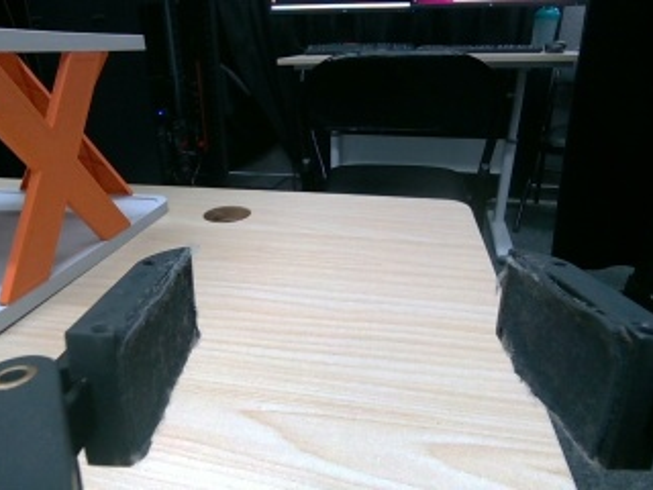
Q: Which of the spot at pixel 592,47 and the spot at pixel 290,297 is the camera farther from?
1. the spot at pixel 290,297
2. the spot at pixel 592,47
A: 2.
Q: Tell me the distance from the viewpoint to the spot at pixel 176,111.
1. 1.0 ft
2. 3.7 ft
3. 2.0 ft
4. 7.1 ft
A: 4.
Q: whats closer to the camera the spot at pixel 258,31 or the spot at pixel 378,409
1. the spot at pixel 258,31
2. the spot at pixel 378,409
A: 2.
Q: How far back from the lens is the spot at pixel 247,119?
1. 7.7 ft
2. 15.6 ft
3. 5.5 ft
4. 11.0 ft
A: 1.
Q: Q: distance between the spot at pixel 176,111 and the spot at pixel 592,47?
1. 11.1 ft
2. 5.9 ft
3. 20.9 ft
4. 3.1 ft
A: 2.
